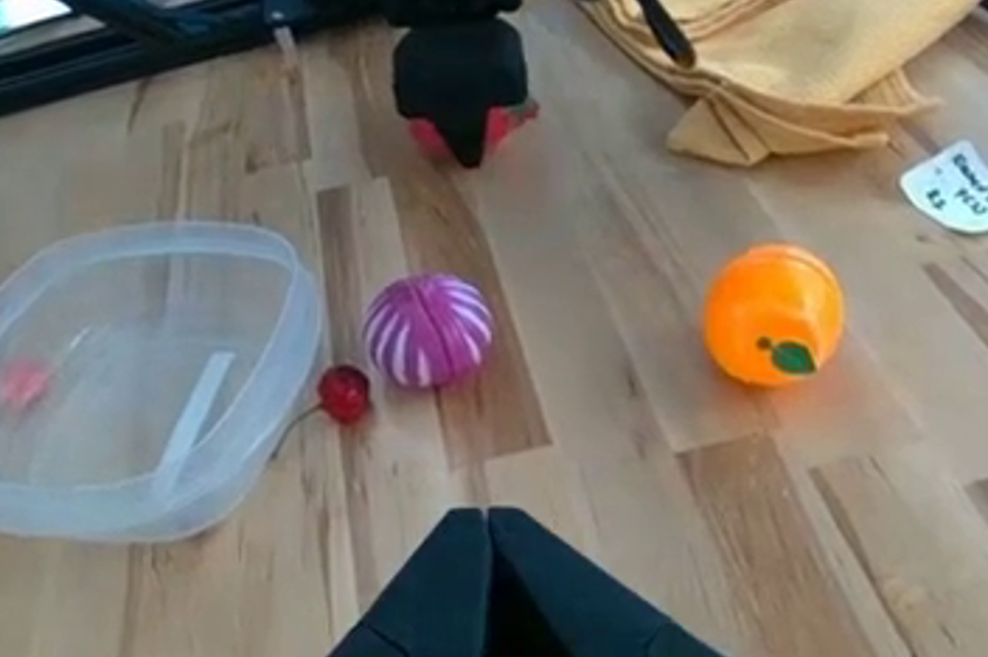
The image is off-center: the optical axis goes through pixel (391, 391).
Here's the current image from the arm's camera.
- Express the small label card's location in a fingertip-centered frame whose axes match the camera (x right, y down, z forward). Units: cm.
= (25.2, -11.5, 32.5)
